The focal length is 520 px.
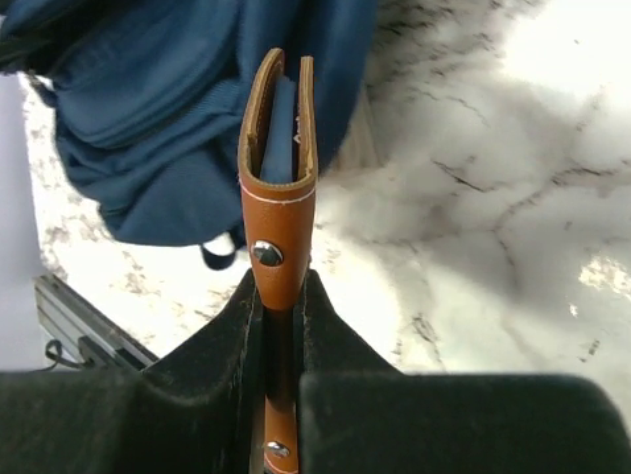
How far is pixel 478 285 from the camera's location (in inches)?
8.11

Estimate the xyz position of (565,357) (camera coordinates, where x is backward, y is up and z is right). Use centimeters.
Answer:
(-18.5, -4.2, 8.8)

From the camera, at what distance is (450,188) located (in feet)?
0.68

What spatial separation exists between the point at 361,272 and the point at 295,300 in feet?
0.47

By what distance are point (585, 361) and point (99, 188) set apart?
227mm

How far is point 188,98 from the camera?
7.57 inches

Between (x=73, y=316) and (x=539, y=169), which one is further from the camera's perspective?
(x=73, y=316)

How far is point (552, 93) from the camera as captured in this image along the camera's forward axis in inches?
6.70

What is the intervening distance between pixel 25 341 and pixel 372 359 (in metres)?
0.80

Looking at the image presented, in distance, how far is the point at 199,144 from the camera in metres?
0.20

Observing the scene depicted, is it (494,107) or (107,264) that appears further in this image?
(107,264)

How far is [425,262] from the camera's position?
22.2 cm

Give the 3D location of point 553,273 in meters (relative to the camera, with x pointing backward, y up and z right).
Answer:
(-0.182, -0.013, 0.083)

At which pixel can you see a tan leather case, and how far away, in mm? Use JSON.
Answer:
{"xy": [279, 189], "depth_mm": 88}

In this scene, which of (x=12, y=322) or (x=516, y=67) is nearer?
(x=516, y=67)

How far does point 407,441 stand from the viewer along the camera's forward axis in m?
0.03

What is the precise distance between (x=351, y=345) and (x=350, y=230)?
0.16 m

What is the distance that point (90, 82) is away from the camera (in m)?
0.23
